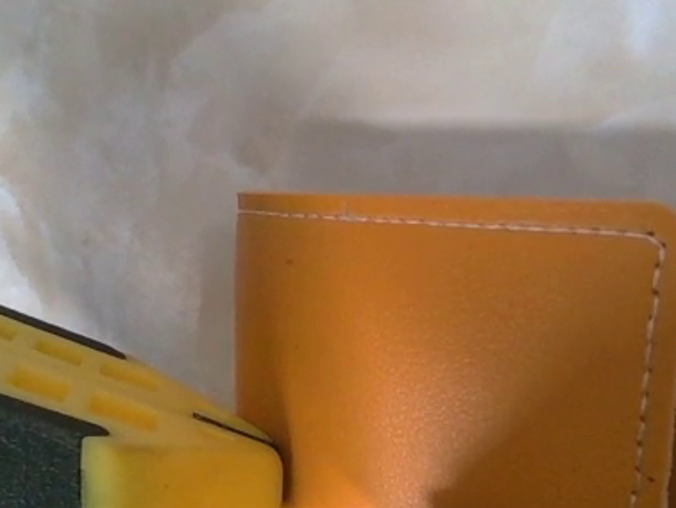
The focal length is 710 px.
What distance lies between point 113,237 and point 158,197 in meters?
0.018

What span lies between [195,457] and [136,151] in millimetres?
79

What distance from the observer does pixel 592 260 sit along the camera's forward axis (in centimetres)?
7.8

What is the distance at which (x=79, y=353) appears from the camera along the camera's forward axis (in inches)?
4.80

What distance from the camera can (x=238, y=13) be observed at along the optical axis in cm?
13.3

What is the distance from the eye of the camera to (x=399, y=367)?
98 millimetres

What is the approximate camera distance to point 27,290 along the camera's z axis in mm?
188

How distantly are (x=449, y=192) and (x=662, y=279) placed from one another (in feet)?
0.132

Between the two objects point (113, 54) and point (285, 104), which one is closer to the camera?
point (285, 104)

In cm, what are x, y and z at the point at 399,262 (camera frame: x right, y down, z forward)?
(0.9, 0.1, 9.7)

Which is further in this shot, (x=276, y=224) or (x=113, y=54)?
(x=113, y=54)

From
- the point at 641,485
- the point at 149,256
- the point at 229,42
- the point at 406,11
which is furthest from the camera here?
the point at 149,256

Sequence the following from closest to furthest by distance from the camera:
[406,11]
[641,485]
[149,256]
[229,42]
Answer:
[641,485] → [406,11] → [229,42] → [149,256]

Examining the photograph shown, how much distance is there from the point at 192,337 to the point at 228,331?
0.43 inches

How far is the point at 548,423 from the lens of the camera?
83 mm

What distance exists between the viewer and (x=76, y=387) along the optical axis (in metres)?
0.103

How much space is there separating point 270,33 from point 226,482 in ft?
0.251

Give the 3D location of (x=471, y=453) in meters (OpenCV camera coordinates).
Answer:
(0.018, 0.026, 0.090)

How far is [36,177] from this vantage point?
0.180 m

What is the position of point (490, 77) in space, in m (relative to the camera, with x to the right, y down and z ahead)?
(0.022, -0.025, 0.102)

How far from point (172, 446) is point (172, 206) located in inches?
2.60

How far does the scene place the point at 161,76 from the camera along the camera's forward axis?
0.148m

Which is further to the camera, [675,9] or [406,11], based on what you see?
[406,11]
